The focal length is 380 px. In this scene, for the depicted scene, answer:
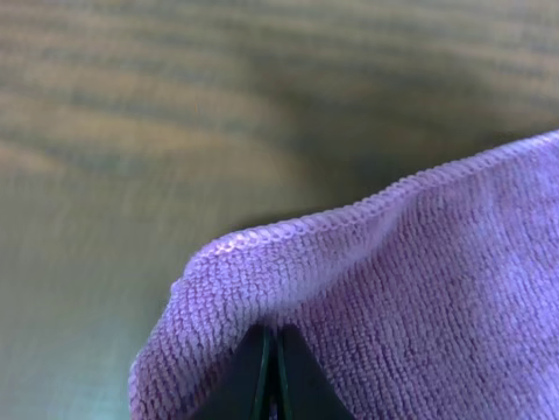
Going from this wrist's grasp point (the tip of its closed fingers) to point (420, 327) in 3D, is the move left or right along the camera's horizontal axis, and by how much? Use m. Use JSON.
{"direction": "right", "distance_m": 0.040}

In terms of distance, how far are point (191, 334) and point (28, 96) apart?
0.300ft

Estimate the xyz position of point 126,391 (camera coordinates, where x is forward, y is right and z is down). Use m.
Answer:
(0.094, -0.039, 0.046)

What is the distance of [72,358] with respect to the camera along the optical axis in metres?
0.096

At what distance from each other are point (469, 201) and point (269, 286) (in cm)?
6.3

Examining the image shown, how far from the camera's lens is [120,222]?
0.107 meters

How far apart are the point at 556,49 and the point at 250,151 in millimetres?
111

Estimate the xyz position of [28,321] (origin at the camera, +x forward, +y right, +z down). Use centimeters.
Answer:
(9.8, -6.6, 2.9)

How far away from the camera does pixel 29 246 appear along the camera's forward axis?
10.4 centimetres

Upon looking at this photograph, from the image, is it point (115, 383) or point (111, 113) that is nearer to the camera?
point (115, 383)

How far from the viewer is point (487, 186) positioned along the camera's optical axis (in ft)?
0.367

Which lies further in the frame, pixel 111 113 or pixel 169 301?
pixel 111 113

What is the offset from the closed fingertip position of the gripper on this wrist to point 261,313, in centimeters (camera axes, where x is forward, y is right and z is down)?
(0.2, -0.2, -0.7)

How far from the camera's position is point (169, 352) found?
0.092 metres

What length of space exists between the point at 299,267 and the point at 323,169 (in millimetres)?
32

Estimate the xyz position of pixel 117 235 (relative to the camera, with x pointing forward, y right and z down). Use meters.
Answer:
(0.106, -0.046, 0.007)

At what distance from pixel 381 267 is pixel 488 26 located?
9.6cm

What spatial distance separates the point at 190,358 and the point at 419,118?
0.319 ft

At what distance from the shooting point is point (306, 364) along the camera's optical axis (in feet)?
0.234

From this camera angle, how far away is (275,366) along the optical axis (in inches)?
3.30

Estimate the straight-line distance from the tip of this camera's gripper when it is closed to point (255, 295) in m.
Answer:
0.013

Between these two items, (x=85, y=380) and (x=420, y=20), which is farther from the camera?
(x=420, y=20)

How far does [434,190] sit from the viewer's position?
110 mm

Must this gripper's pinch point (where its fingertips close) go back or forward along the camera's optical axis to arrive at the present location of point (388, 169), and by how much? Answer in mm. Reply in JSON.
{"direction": "forward", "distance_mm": 20}

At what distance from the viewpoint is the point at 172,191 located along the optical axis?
0.361 ft
